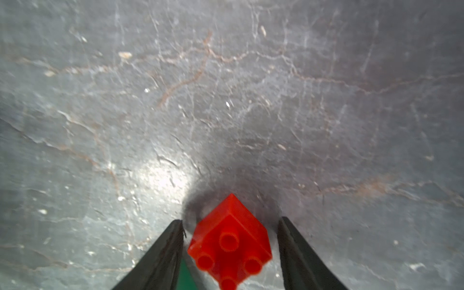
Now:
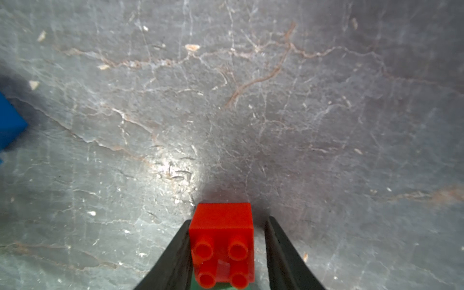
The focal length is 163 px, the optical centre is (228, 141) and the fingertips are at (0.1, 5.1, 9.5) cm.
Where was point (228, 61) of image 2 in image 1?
[157, 66]
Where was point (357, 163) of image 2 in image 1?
[282, 158]
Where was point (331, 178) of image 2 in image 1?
[260, 173]
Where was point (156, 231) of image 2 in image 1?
[103, 228]
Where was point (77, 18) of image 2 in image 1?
[25, 32]
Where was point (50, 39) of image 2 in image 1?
[3, 50]
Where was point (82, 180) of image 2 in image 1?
[32, 179]
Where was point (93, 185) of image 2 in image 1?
[43, 184]
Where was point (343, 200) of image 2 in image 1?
[274, 195]
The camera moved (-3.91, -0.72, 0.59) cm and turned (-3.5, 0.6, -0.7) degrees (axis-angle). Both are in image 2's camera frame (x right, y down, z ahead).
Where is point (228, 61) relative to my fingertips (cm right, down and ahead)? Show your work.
Match in image 1: (157, 66)
Lens distortion: small
Corrected for the turn = (157, 66) rotated by (3.5, -0.6, 0.7) degrees = (154, 52)
Parallax in x = 154 - 228 = -74 px
Pixels from centre = 154 - 228 = -74 px
Depth = (focal length * move right - pixels from centre * move ahead) / parallax = (163 * (-3.91) - (-74) * 0.59) / (-74) = (-637.33 - (-43.66)) / (-74) = -593.67 / (-74) = 8.0 cm
Right of the camera ≈ 0.0 cm
Down from the camera ≈ -3.6 cm
From the fingertips = (right, down, depth) - fingertips = (0.0, -3.6, 8.0) - (0.1, 5.1, 9.5) = (-0.1, -8.7, -1.5) cm
Is that point where the fingertips would close? no
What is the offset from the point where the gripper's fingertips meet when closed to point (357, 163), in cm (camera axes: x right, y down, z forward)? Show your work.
Match in image 1: (282, 158)
Lens distortion: small
Corrected for the turn = (282, 158) rotated by (3.5, -0.6, 0.7) degrees = (280, 149)
Parallax in x = 280 - 357 = -77 px
Pixels from centre = 280 - 228 = 52 px
Depth = (focal length * move right - pixels from centre * move ahead) / parallax = (163 * (-3.91) - 52 * 0.59) / (-77) = (-637.33 - 30.68) / (-77) = -668.01 / (-77) = 8.7 cm
Right of the camera = (x - centre x) * depth / focal length = (357 - 228) * 8.7 / 163 = 6.9 cm
Down from the camera = (y - centre y) * depth / focal length = (163 - 141) * 8.7 / 163 = 1.2 cm
From the fingertips = (right, down, depth) - fingertips = (6.9, 1.2, 8.7) - (0.1, 5.1, 9.5) = (6.8, -3.9, -0.8) cm
Is that point where the fingertips would close? no
